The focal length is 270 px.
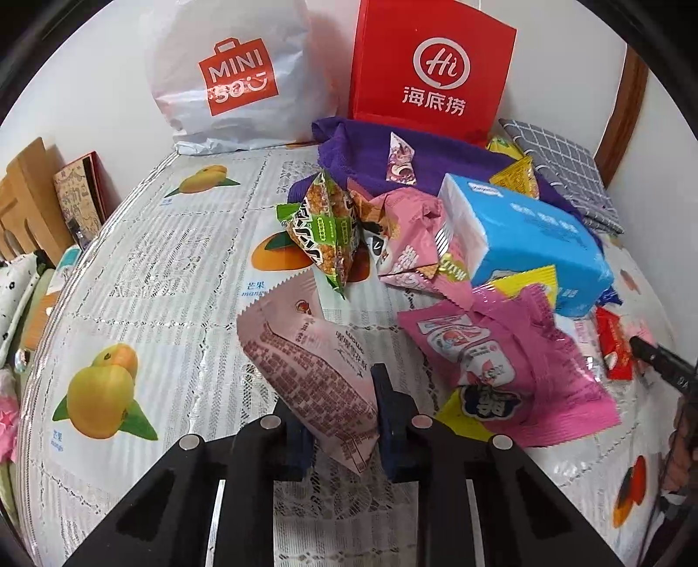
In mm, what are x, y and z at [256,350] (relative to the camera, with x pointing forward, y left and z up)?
(66, 23, -12)

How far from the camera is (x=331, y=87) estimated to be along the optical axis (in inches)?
11.38

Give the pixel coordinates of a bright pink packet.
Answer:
[500,362]

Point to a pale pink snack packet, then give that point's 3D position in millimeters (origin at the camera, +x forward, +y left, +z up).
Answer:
(313,371), at (72, 9, -19)

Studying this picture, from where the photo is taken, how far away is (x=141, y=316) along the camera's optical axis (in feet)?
0.455

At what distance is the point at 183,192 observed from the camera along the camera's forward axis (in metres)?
0.233

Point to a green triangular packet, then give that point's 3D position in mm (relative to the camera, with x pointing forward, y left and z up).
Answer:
(325, 227), at (146, 11, 43)

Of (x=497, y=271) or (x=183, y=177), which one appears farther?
(x=183, y=177)

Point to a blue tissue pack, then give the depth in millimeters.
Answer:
(524, 243), 131 millimeters

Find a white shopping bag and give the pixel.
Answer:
(232, 75)

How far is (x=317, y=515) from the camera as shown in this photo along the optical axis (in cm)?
8.7

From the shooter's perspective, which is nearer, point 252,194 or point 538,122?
point 252,194

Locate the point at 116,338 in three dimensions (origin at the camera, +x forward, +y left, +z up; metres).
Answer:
(0.126, 0.148, -0.023)

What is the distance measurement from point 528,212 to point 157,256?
282 mm

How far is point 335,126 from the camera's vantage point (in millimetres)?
302

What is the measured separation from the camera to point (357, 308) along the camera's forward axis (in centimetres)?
16.1

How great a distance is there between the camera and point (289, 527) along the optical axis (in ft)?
0.271

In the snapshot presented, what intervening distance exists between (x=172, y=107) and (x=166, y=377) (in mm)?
352

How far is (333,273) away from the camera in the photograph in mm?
159

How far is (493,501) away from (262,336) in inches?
3.05

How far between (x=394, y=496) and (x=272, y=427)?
6.8 centimetres

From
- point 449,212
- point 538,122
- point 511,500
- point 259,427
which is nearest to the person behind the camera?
point 511,500
